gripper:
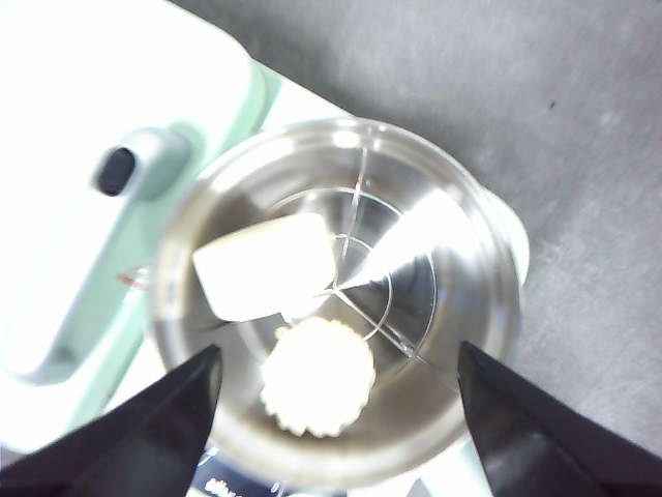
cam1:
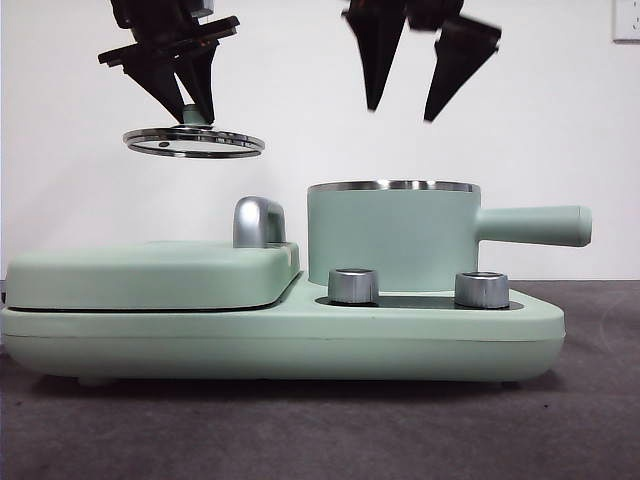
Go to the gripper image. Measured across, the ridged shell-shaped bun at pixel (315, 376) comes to 5.3 cm.
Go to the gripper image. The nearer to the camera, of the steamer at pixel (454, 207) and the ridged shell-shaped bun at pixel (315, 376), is the steamer.
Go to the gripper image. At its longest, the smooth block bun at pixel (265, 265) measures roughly 6.3 cm.
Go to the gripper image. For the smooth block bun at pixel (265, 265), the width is 3.9 cm.
